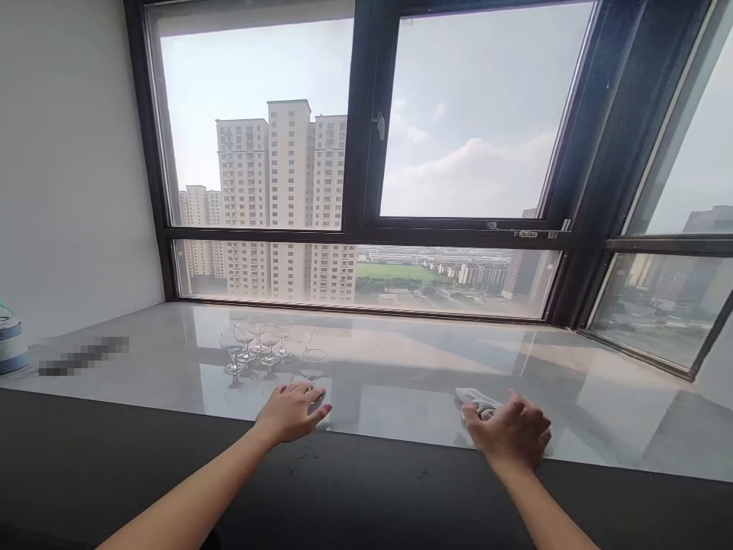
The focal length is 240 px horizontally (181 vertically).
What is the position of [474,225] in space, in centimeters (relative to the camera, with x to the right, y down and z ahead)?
(42.2, -26.3, 104.2)

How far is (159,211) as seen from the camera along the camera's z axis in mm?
917

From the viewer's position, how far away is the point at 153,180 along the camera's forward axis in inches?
34.35

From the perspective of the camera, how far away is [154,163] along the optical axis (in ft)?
2.804

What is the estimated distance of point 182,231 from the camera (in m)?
0.996

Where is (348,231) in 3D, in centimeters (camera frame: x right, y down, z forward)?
(-7.8, -24.2, 98.4)

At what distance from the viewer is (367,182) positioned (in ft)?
3.051

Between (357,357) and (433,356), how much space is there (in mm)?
221

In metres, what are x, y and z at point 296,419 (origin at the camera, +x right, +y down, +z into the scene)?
(-0.118, 0.325, 0.386)

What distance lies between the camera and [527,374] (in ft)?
2.372

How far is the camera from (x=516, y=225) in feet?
3.528

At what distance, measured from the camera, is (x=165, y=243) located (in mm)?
968

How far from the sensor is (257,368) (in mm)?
632
